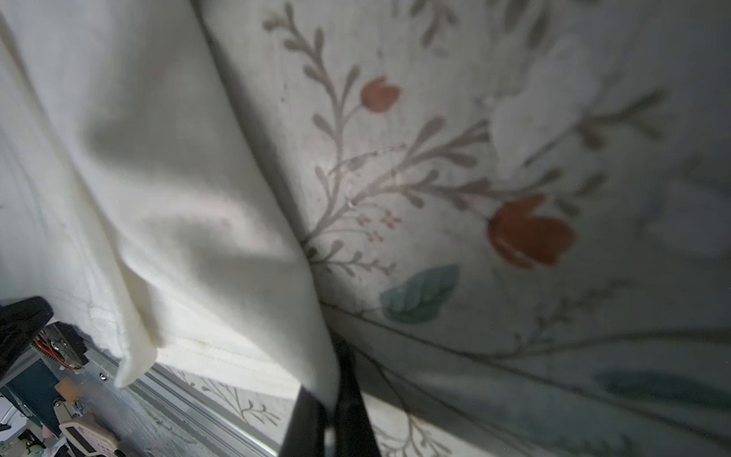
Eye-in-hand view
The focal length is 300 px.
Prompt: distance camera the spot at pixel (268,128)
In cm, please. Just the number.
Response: 6.0

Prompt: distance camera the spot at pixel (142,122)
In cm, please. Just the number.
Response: 5.8

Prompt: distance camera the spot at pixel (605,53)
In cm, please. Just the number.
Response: 3.8

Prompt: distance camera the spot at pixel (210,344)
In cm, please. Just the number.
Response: 11.3

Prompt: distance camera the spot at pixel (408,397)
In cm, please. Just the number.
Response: 9.1

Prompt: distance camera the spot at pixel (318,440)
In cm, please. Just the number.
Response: 6.6

